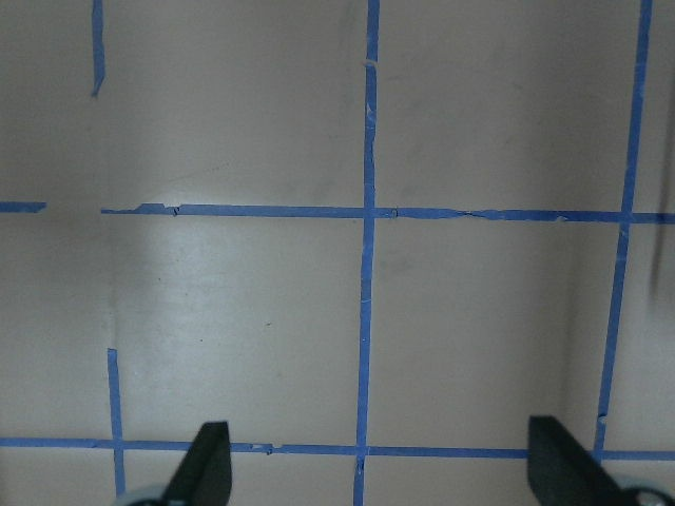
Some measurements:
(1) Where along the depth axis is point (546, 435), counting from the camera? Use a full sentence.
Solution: The camera is separated from point (546, 435) by 13.2 centimeters.
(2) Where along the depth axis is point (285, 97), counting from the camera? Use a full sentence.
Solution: The camera is separated from point (285, 97) by 43.8 centimeters.
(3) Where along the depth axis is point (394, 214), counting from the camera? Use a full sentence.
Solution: The camera is separated from point (394, 214) by 45.4 centimeters.
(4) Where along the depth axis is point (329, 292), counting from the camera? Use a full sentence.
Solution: The camera is separated from point (329, 292) by 46.7 centimeters.
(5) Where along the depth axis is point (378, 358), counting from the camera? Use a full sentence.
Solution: The camera is separated from point (378, 358) by 47.7 centimeters.
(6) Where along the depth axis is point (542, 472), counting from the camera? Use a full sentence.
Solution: The camera is separated from point (542, 472) by 13.4 centimeters.
